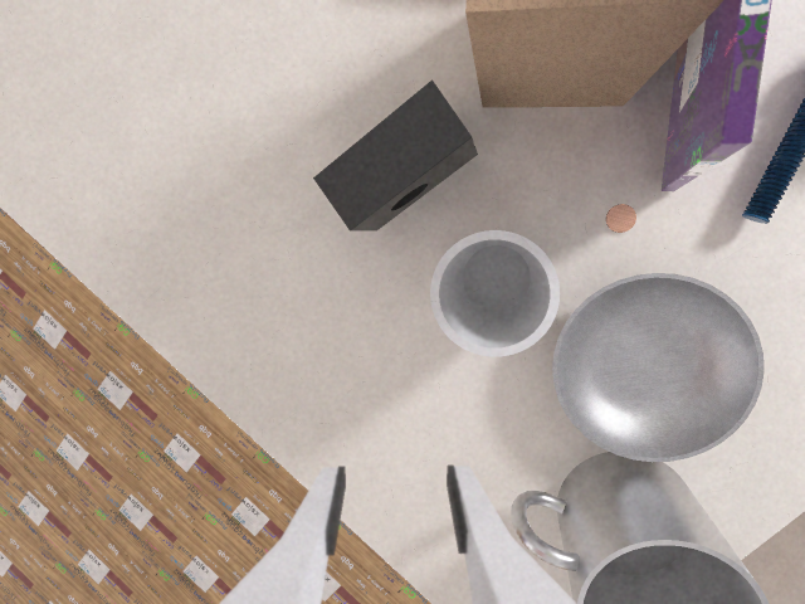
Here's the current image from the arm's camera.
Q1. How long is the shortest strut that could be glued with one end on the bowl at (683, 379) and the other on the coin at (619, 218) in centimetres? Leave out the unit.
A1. 3.7

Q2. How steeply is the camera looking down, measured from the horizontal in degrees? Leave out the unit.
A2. 76

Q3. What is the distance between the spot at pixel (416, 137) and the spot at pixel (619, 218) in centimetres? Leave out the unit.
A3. 15.2

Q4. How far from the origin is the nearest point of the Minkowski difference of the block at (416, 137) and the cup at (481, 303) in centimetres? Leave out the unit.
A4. 4.7

